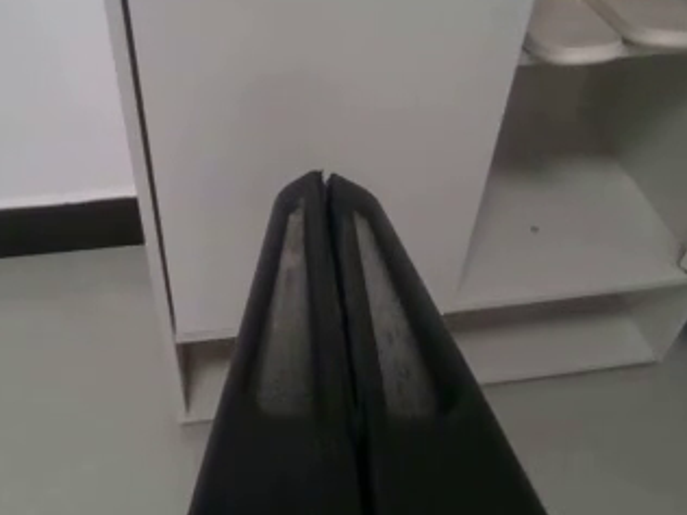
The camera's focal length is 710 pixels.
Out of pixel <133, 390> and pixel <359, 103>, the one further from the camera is pixel <133, 390>.
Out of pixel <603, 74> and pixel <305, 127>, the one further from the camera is pixel <603, 74>.
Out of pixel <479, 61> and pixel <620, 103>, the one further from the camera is pixel <620, 103>.
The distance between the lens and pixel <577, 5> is 632 millimeters.
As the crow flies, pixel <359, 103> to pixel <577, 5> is 264 millimeters.
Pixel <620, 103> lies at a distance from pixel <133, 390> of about 647 millimeters.
